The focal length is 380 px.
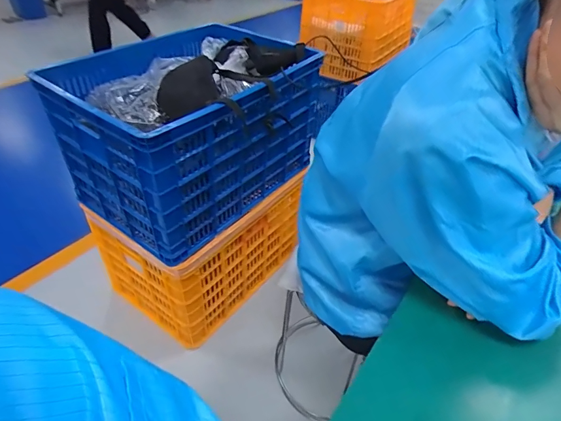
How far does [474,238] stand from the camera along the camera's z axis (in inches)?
16.21

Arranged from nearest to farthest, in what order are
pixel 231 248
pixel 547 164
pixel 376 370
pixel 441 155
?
pixel 441 155 < pixel 376 370 < pixel 547 164 < pixel 231 248

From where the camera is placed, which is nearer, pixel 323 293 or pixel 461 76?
pixel 461 76

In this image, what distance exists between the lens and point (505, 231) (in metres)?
0.405

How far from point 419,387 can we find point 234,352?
0.901 metres

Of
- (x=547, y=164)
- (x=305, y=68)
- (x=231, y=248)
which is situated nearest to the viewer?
(x=547, y=164)

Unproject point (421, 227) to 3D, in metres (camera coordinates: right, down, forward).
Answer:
(0.174, 0.021, 0.470)

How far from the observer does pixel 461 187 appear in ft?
1.249

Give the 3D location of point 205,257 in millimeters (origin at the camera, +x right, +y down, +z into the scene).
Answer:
(-204, 129, 1040)

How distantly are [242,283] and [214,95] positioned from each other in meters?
0.649

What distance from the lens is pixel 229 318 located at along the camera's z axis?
1332 millimetres

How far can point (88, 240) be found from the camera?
142.0 cm

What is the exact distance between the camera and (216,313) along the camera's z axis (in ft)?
4.086

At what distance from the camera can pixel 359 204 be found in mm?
554

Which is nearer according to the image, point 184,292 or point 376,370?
point 376,370

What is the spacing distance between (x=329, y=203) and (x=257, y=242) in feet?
2.368

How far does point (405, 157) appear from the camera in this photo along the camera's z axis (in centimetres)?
40.8

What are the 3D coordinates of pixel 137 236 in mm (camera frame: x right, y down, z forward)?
(-384, 71, 1025)

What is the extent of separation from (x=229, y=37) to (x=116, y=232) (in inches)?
27.81

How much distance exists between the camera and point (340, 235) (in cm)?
63.1

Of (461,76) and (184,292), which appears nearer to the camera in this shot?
(461,76)

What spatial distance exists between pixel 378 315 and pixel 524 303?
0.813 ft

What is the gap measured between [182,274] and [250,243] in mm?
313
